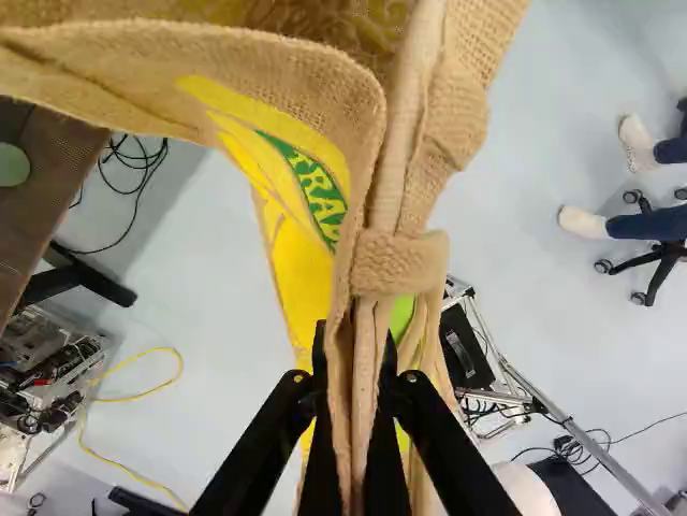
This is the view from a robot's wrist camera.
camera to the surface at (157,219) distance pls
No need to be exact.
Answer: 1.05 meters
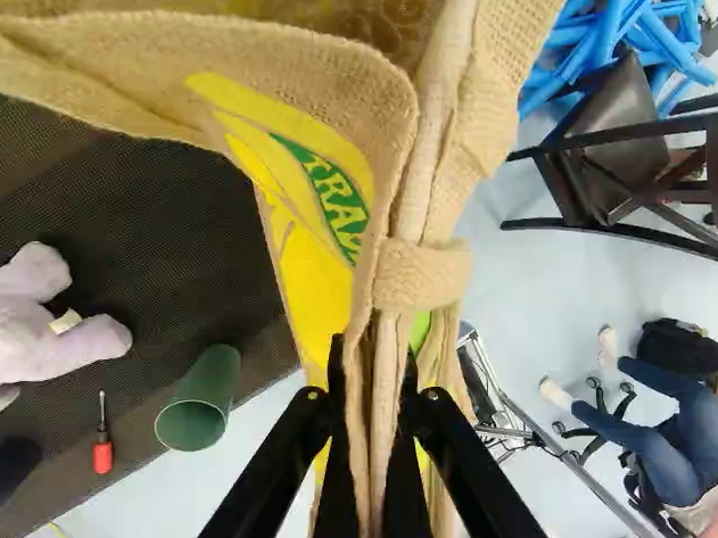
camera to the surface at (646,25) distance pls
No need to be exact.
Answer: 0.97 meters
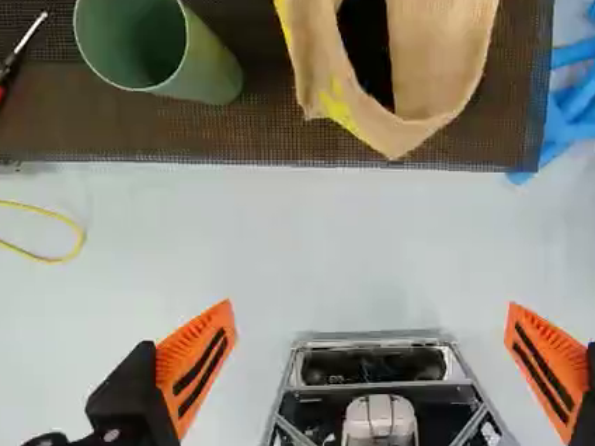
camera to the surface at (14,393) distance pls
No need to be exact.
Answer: 1.37 meters
